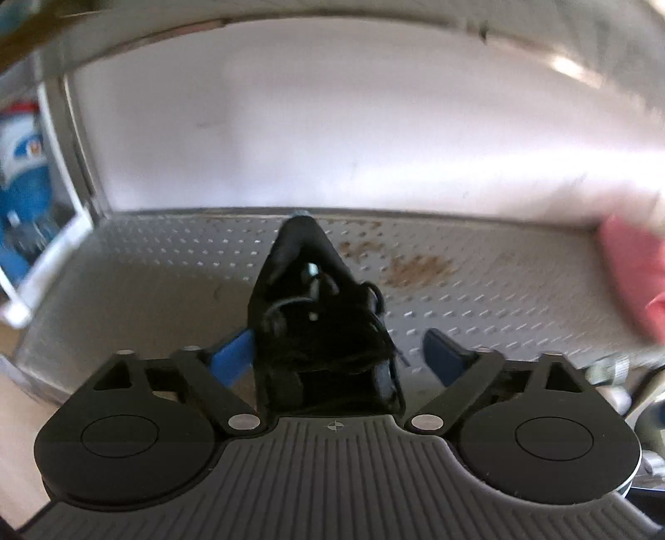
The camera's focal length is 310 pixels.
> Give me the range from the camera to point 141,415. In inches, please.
2.2 inches
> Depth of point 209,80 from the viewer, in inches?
11.4 inches
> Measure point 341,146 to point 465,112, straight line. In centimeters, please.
15.8 centimeters
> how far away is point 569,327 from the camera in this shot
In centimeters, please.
27.0 centimeters
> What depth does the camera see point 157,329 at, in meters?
0.261 meters
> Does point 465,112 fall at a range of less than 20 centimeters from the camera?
no
